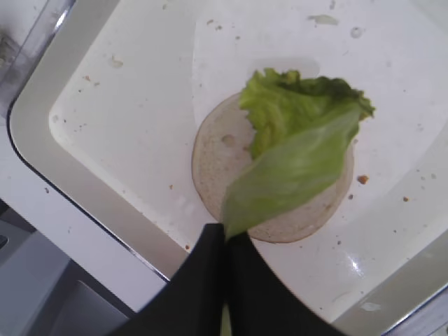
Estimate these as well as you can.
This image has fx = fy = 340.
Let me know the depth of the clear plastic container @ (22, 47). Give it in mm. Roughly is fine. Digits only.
218

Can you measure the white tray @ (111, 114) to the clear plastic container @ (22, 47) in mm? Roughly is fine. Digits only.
69

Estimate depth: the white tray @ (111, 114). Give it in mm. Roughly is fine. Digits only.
221

